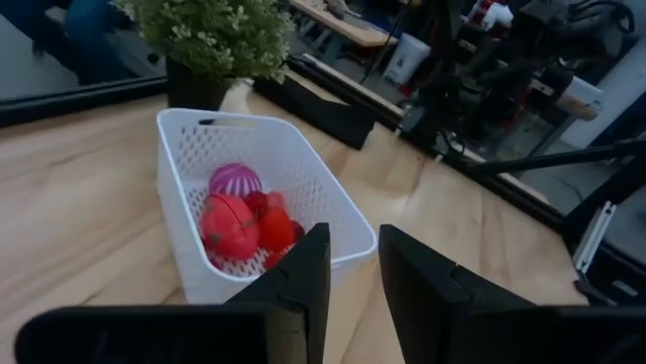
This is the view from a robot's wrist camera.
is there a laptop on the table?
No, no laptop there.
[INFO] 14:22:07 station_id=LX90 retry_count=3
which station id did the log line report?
The log line gives the station id as LX90.
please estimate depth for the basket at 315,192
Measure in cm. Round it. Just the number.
34
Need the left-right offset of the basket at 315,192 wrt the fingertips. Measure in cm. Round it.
2 to the left
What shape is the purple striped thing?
Roundish, like a ball.
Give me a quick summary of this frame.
A gripper's dark fingers are over a light wood table with a white perforated basket of red and purple items, a potted plant behind it and workshop gear in the background.
